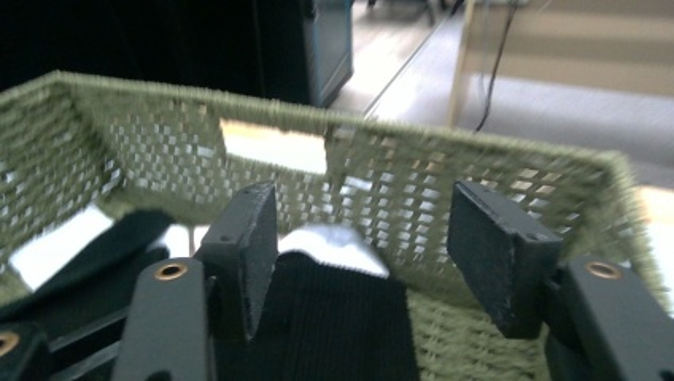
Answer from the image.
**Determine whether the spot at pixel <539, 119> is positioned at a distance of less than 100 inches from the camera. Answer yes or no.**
yes

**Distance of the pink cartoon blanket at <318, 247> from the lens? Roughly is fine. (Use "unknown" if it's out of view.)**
unknown

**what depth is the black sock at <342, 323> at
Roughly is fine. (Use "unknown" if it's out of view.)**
about 7 inches

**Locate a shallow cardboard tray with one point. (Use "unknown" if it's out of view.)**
unknown

